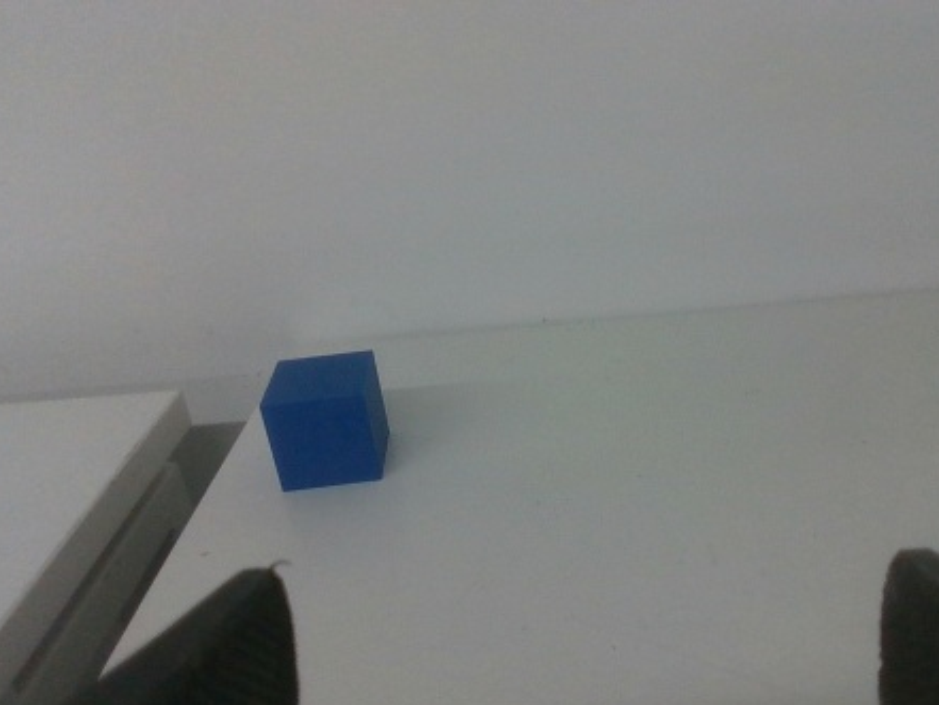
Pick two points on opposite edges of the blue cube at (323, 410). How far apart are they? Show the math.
Actual size ≈ 7.0 cm
Endpoints: (316, 356), (333, 485)
Size in pixels = √((333 − 316)² + (485 − 356)²) = 130 px
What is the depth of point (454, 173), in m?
0.595
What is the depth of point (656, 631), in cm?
37.5
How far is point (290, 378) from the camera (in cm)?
49.3
